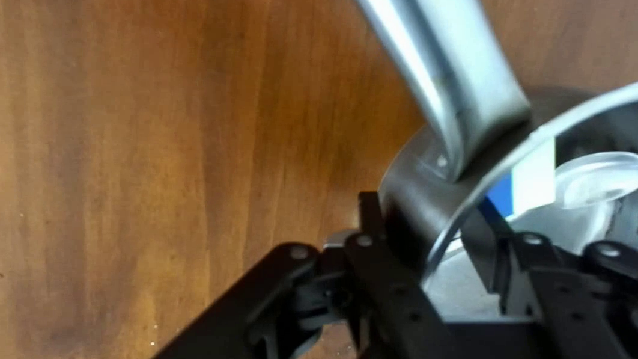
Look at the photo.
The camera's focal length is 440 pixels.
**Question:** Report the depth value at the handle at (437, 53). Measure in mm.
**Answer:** 115mm

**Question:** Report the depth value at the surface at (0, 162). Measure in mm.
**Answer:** 167mm

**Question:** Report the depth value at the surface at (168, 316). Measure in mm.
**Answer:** 203mm

